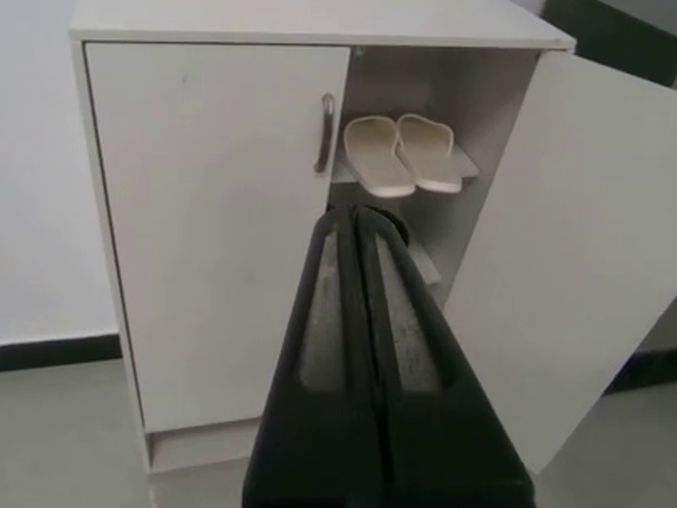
- which nearer the spot at pixel (106, 182) vs the spot at pixel (91, 420): The spot at pixel (106, 182)
- depth of the spot at pixel (59, 480): 86.5cm
- camera-nearest of the spot at pixel (503, 52) and the spot at pixel (580, 25): The spot at pixel (503, 52)
- the spot at pixel (340, 89) camera range: 51.7cm
- the spot at pixel (20, 194) depth estimate: 77.9cm
